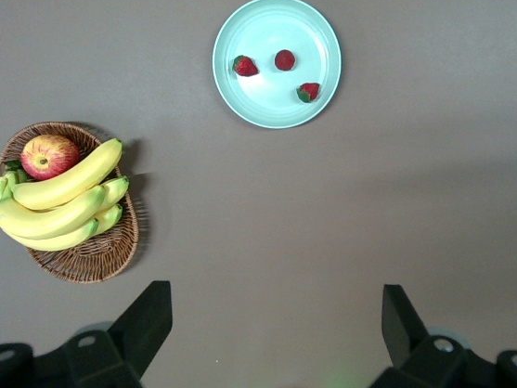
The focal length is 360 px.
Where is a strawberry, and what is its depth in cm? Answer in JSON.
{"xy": [244, 67], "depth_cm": 55.1}
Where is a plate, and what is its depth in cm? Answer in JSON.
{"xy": [269, 25], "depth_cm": 56.2}
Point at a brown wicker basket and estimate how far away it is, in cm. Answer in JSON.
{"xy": [104, 255], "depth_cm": 63.3}
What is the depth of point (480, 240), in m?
0.63
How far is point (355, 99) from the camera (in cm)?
58.8
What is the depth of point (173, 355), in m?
0.68
